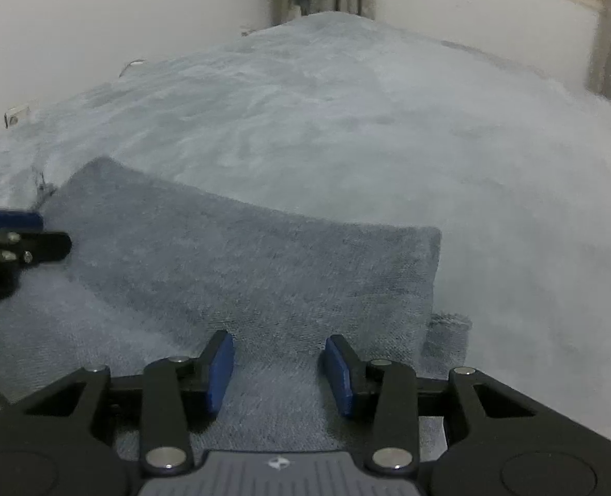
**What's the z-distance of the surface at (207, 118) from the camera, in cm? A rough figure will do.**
38 cm

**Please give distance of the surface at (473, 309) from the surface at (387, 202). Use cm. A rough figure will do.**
11 cm

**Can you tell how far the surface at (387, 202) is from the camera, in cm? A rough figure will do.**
28 cm

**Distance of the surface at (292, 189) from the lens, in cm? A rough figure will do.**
28 cm

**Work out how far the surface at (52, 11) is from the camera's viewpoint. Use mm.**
819 mm

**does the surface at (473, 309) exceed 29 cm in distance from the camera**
nope

